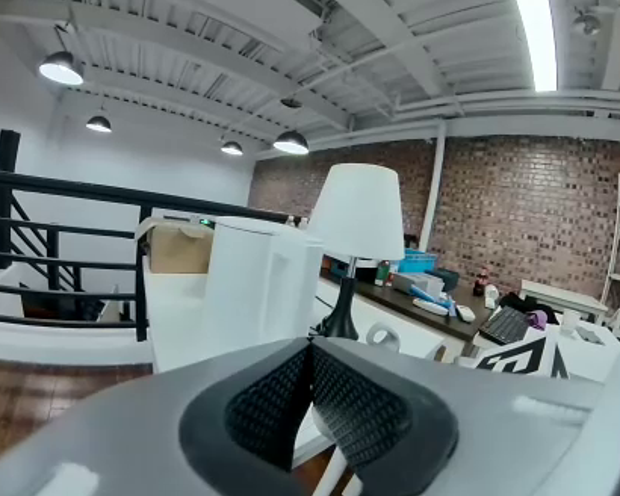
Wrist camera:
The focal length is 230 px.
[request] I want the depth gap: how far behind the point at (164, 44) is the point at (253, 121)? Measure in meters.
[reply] 2.8 meters.
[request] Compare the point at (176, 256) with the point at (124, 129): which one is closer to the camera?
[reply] The point at (176, 256).
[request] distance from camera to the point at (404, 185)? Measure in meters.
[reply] 3.1 meters.
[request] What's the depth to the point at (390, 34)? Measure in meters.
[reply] 1.5 meters.
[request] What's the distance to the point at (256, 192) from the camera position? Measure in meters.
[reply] 6.2 meters.
